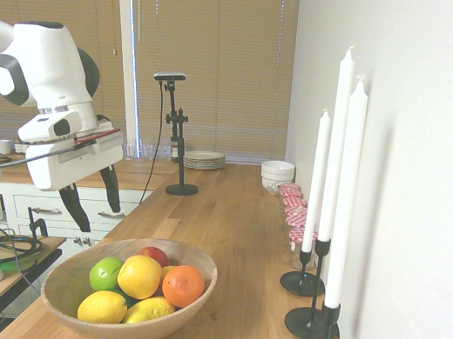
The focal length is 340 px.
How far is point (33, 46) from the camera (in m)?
0.51
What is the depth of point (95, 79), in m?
0.66
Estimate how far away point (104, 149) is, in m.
0.64
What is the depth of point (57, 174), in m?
0.54
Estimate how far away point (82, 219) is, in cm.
60.1
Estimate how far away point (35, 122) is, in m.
0.54
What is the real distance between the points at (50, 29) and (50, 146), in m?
0.17
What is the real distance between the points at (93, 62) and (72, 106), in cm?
15.6
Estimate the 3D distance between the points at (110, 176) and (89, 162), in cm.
6.7
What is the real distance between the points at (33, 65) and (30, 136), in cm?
10.7
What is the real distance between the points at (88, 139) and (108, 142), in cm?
7.0
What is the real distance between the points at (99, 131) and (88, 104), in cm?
6.9
